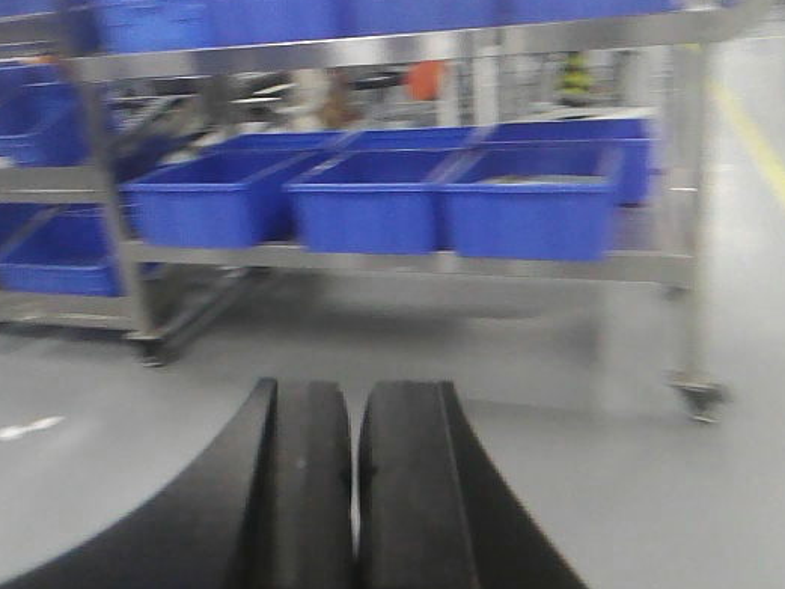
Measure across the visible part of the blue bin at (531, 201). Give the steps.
Real size ~ 34.4 cm
Edge pixels: (443, 201), (610, 201)
Apparent size = 610 - 443 = 167 px
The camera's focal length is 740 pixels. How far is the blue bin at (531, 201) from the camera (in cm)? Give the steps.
Depth = focal length * real size / apparent size = 740 * 34.4 / 167 = 152.4 cm
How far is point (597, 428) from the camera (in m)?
1.728
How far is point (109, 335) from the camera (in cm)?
251.6
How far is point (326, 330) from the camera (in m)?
2.360
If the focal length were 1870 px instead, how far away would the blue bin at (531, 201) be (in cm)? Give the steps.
Depth = focal length * real size / apparent size = 1870 * 34.4 / 167 = 385.2 cm
